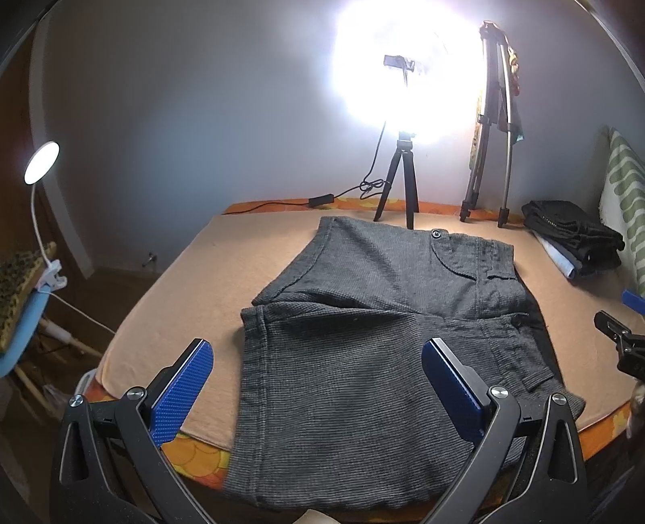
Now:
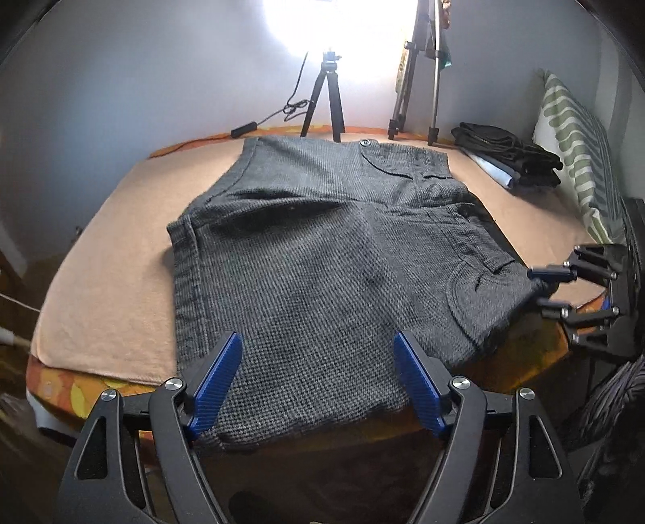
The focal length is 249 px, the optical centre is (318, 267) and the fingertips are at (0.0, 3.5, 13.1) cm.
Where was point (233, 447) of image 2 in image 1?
[265, 506]
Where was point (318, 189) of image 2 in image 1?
[383, 297]
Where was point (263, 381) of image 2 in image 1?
[301, 467]
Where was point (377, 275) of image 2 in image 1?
[416, 398]
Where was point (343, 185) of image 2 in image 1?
[407, 293]
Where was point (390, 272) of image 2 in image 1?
[427, 397]
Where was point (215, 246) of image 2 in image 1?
[283, 343]
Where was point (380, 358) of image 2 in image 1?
[396, 467]
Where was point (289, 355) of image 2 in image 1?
[327, 451]
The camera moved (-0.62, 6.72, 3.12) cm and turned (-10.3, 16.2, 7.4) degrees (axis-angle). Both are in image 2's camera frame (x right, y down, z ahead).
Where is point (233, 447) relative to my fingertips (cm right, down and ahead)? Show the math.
In image 1: (265, 506)
Lens distortion: too large to triangulate
Depth by eye: about 11.2 cm
Right of the camera: about -5.0 cm
Down from the camera: about 10.6 cm
From the fingertips = (right, down, depth) - fingertips = (-5.0, 10.6, 11.2) - (0.0, 3.5, 13.1) = (-5.0, 7.1, -1.9) cm
Between the fingers? no
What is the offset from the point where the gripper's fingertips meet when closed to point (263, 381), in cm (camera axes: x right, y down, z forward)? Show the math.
In image 1: (301, 467)
Lens distortion: too large to triangulate
Depth by eye: about 14.9 cm
Right of the camera: about -3.6 cm
Down from the camera: about 7.5 cm
From the fingertips = (right, down, depth) - fingertips = (-3.6, 7.5, 14.9) - (0.0, 3.5, 13.1) = (-3.6, 4.0, 1.8) cm
Between the fingers? no
